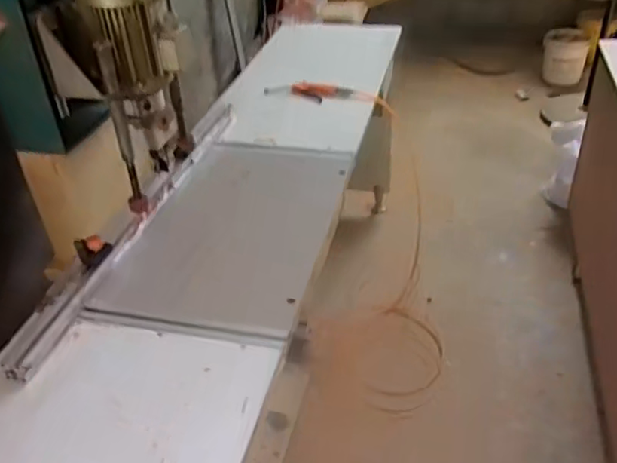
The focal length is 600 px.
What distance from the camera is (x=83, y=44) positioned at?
1.060m

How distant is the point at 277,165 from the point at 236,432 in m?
0.724

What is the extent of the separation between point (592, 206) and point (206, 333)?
161.2 cm

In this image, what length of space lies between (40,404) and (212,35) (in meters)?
1.811

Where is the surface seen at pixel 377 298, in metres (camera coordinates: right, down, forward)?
(0.235, 0.228, 2.024)

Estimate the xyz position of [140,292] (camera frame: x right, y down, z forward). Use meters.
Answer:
(-0.328, 0.118, 1.173)

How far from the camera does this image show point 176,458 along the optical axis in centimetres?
88.4

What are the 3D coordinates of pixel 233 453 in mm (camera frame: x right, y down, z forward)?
(-110, 324, 874)

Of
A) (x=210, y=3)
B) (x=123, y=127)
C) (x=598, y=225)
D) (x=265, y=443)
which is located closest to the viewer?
(x=123, y=127)

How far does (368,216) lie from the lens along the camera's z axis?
8.322 ft

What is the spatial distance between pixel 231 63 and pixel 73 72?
162.4 cm

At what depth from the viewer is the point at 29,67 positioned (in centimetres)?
103.5

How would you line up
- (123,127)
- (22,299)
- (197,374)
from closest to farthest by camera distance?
(197,374), (123,127), (22,299)

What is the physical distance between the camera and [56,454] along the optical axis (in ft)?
2.933

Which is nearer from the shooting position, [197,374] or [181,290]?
[197,374]

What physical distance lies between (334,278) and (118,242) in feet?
3.367

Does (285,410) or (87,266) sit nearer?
(87,266)

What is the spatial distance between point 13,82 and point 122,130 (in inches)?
7.78

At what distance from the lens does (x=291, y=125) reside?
1619mm

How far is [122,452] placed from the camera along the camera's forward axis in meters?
0.896

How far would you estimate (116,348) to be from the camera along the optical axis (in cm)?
103.6

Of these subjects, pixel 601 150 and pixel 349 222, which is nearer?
pixel 601 150

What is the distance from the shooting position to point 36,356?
100.9cm
